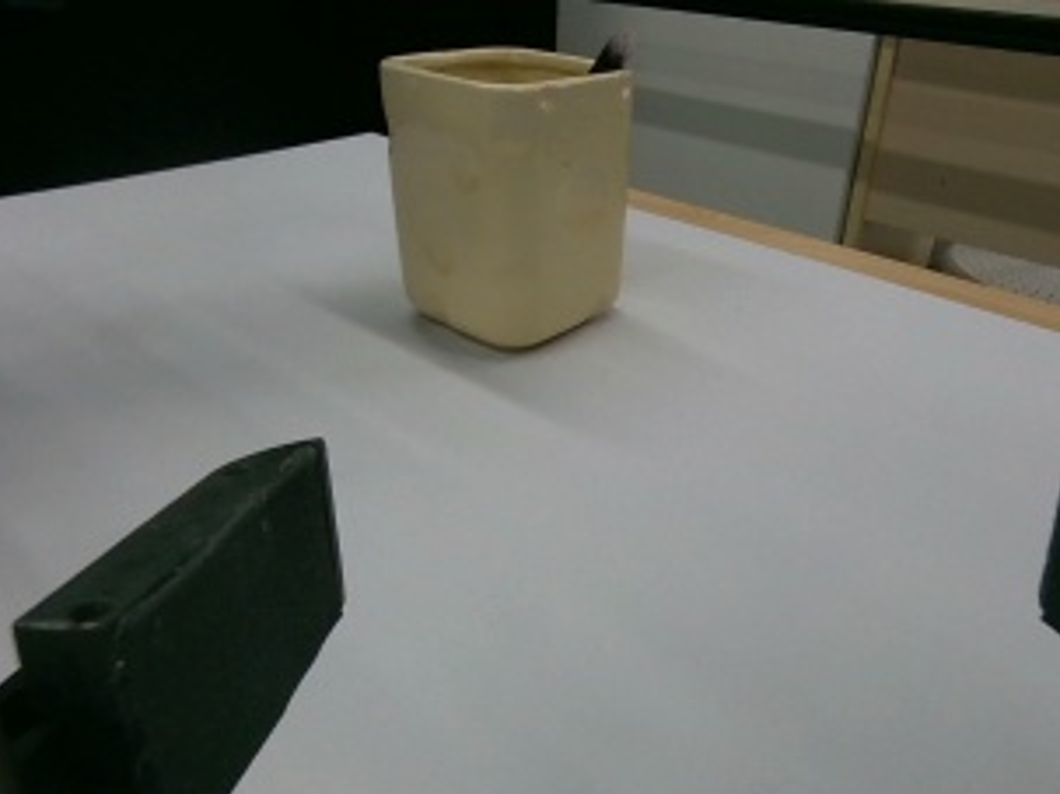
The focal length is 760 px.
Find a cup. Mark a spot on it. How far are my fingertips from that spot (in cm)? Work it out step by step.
Where the fingertips would meet: pixel (684, 463), depth ≈ 11.2 cm
Cup: pixel (509, 124), depth ≈ 27.2 cm
Ahead = object depth − fingertip depth = 27.2 − 11.2 = 16.0 cm
Right of the fingertips ≈ -5.0 cm
Down from the fingertips ≈ -11.2 cm
Straight-line distance = √(ahead² + right² + down²) = √(16.0² + (-5.0)² + (-11.2)²) = 20.2 cm
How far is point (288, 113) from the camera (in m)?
1.20
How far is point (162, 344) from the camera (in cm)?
32.2
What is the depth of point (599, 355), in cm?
33.3
